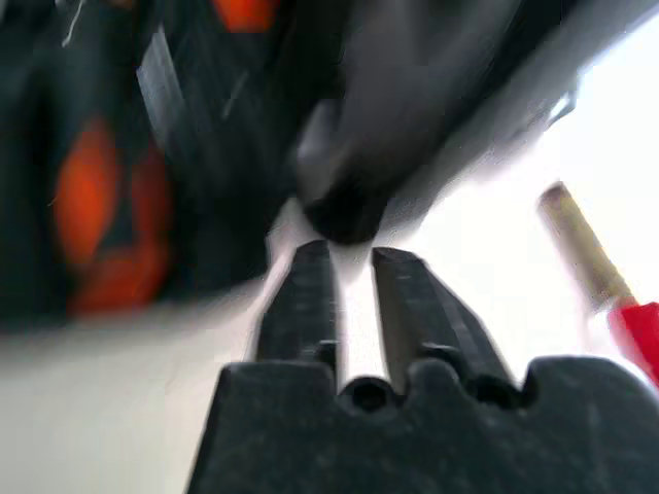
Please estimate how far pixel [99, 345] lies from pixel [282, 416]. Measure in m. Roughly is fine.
about 0.09 meters
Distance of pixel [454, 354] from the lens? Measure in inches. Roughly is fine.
about 3 inches
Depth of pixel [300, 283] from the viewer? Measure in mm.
about 84 millimeters
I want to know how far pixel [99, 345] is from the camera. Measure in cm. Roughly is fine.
about 12 centimeters
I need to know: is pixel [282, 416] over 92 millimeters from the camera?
no
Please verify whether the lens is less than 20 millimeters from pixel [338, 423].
no
